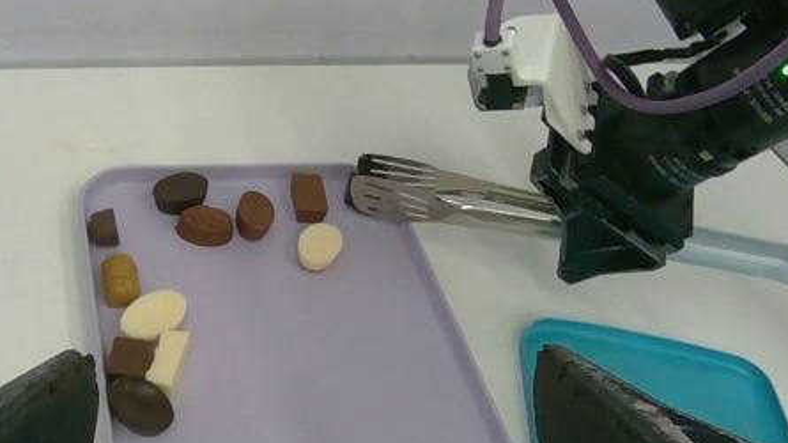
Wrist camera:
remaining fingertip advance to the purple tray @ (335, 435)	0.117 m.
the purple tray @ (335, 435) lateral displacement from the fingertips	0.009 m to the right.
